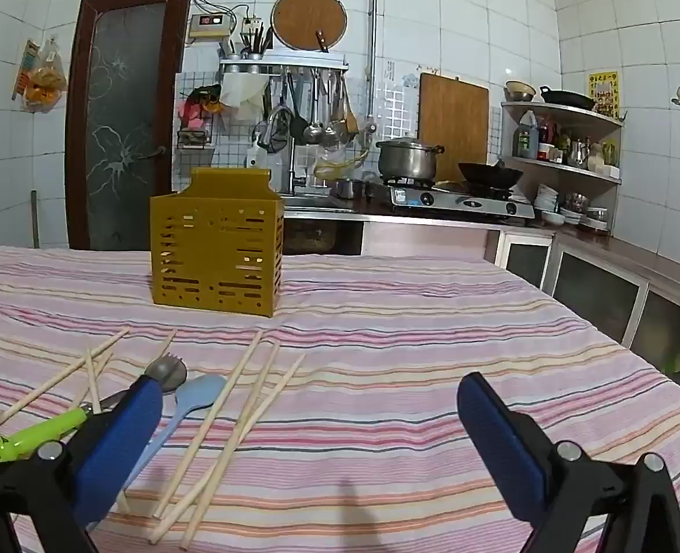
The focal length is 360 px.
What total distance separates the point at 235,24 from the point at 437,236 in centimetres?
135.8

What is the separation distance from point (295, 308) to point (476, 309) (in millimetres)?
237

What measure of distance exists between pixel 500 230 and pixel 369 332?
1.18m

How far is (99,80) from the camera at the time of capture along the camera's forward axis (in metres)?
1.32

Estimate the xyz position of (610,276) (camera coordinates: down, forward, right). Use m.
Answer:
(0.006, 1.113, 1.072)

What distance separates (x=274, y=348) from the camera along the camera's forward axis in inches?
12.82

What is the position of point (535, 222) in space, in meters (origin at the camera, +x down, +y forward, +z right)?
(-0.252, 1.516, 0.941)

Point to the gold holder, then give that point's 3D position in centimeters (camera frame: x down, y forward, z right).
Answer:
(217,250), at (-2.9, 38.2, -13.6)

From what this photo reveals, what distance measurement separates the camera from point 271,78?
56.69 inches

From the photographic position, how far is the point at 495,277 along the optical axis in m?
0.57

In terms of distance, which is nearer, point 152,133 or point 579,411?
point 579,411

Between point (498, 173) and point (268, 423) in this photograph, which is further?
point (498, 173)

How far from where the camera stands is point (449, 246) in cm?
136.6

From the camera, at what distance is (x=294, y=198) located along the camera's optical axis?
145.1 cm

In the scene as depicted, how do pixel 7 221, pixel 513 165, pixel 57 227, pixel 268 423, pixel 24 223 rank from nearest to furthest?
pixel 268 423 → pixel 7 221 → pixel 24 223 → pixel 57 227 → pixel 513 165

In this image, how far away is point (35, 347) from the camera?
0.26 m

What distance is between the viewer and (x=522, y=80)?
1732 millimetres

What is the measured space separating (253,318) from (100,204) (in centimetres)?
168.8

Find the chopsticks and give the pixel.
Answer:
(206,426)
